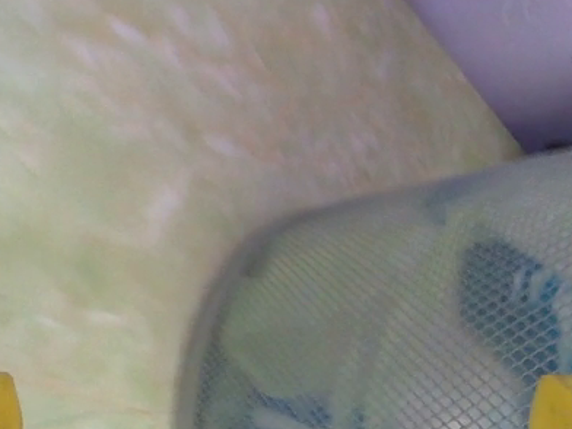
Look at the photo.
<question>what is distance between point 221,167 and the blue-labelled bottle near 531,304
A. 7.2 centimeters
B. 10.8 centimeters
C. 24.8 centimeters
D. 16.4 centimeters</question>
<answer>D</answer>
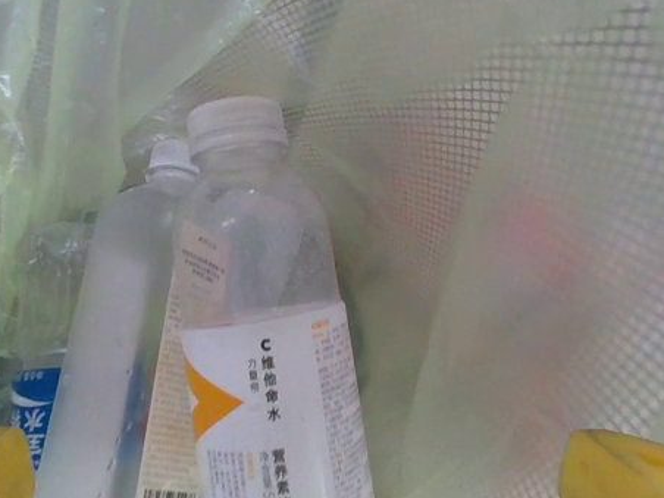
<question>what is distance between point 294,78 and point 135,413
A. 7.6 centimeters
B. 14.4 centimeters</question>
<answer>B</answer>
